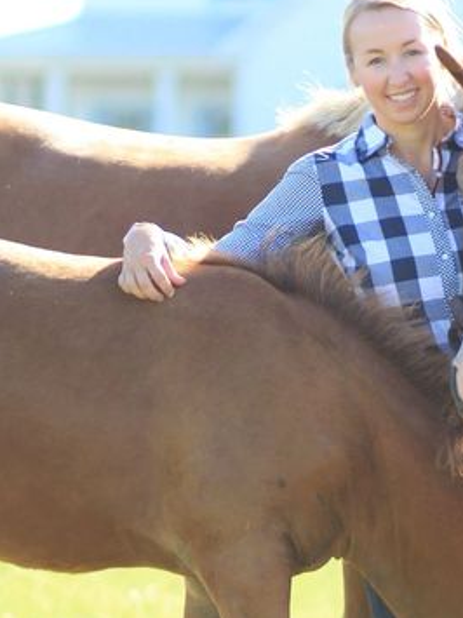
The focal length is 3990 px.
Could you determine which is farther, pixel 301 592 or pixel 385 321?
pixel 301 592

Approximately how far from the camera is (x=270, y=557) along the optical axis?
8507mm

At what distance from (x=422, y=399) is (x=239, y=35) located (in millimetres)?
63191

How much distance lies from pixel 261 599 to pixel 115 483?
455 mm

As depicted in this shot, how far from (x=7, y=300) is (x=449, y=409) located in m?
1.01

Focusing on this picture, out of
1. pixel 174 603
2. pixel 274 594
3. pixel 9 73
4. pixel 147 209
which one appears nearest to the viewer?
pixel 274 594

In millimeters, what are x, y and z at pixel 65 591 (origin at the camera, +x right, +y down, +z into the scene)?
(-767, 1301, 18406)

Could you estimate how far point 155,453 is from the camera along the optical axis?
862 centimetres

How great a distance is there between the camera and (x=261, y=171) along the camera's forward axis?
38.0ft

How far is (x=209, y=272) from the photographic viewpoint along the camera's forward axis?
904 cm

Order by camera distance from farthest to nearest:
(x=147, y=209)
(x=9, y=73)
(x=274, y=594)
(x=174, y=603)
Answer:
1. (x=9, y=73)
2. (x=174, y=603)
3. (x=147, y=209)
4. (x=274, y=594)

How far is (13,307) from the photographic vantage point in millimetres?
8844

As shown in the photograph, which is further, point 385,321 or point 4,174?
point 4,174

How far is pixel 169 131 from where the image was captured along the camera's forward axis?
72.5 m

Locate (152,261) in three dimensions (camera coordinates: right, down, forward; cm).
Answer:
(-18, -10, 889)

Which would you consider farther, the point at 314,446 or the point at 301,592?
the point at 301,592

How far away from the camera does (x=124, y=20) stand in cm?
7682

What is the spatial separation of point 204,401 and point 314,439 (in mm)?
253

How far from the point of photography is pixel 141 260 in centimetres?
892

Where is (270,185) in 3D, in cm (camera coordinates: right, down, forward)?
(11, -36, 1156)

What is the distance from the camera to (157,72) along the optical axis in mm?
73780

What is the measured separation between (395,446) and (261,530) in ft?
1.31

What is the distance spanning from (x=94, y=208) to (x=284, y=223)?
7.41 ft
